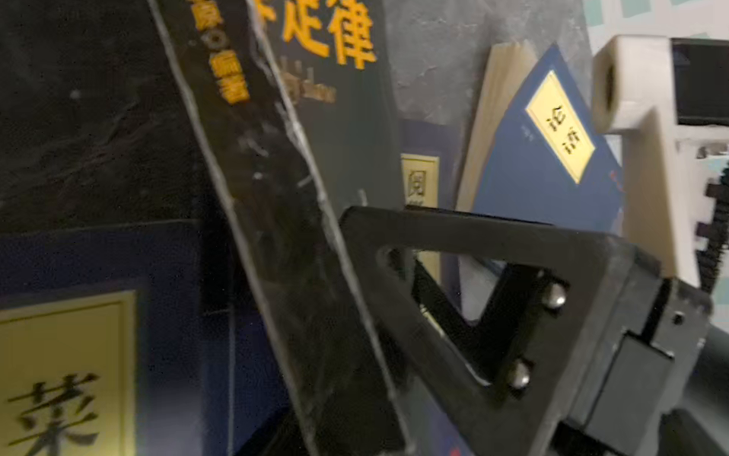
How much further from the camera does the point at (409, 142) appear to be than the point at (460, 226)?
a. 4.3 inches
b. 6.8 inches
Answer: a
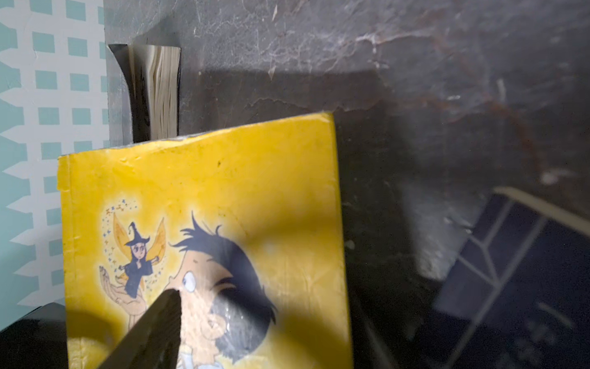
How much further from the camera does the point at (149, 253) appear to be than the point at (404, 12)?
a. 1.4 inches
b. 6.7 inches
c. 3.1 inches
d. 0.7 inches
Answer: a
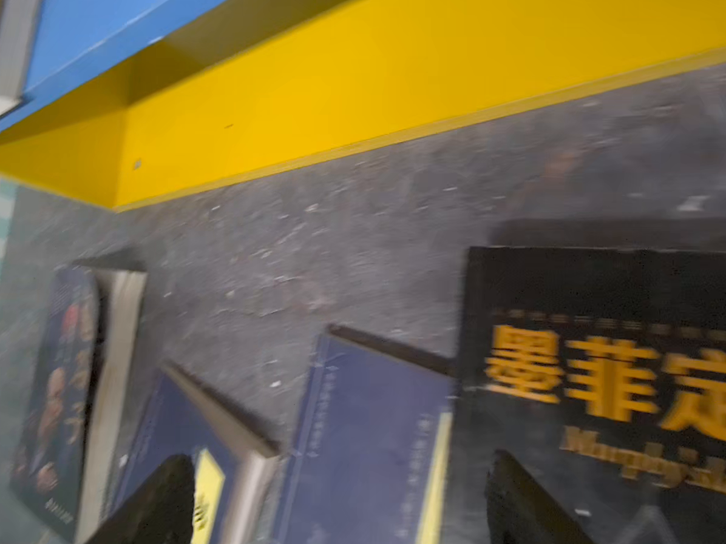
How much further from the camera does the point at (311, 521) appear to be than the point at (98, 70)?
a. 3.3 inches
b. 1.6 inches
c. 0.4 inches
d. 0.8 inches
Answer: b
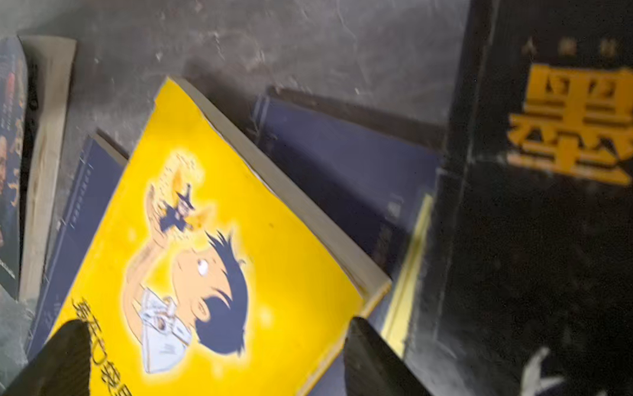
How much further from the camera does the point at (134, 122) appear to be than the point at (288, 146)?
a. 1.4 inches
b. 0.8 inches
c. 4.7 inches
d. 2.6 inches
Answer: d
